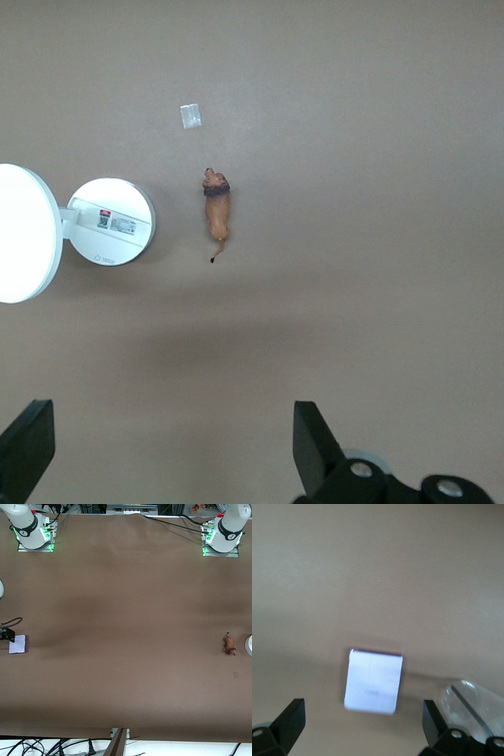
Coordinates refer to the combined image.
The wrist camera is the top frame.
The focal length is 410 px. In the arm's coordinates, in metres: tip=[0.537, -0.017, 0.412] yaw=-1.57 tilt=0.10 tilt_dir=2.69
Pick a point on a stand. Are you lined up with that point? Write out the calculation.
Stand: pixel (55, 227)
Going straight down, the gripper lands at: (206, 246)
Offset right in the picture ≈ -0.111 m
Offset up in the picture ≈ 0.058 m
Picture right, in the arm's axes = (cos(yaw), sin(yaw)) = (cos(-1.57), sin(-1.57)) = (0.001, -1.000)
Picture up, in the arm's axes = (-sin(yaw), cos(yaw)) = (1.000, 0.001)
Move = offset right × picture right + offset up × picture up = -0.111 × (0.001, -1.000) + 0.058 × (1.000, 0.001) = (0.058, 0.111) m
Goal = tip + move = (0.537, -0.017) + (0.058, 0.111) = (0.595, 0.094) m
Length of the move = √(0.058² + 0.111²) = 0.125 m
Lined up (within 0.02 m)? 0.125 ≥ 0.02, so no
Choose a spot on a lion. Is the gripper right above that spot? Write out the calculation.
Lion: pixel (219, 210)
Going straight down, the gripper lands at: (206, 246)
Offset right in the picture ≈ 0.019 m
Offset up in the picture ≈ 0.054 m
Picture right, in the arm's axes = (cos(yaw), sin(yaw)) = (cos(-1.57), sin(-1.57)) = (0.001, -1.000)
Picture up, in the arm's axes = (-sin(yaw), cos(yaw)) = (1.000, 0.001)
Move = offset right × picture right + offset up × picture up = 0.019 × (0.001, -1.000) + 0.054 × (1.000, 0.001) = (0.054, -0.019) m
Goal = tip + move = (0.537, -0.017) + (0.054, -0.019) = (0.591, -0.036) m
Length of the move = √(0.054² + (-0.019)²) = 0.057 m
Lined up (within 0.02 m)? 0.057 ≥ 0.02, so no
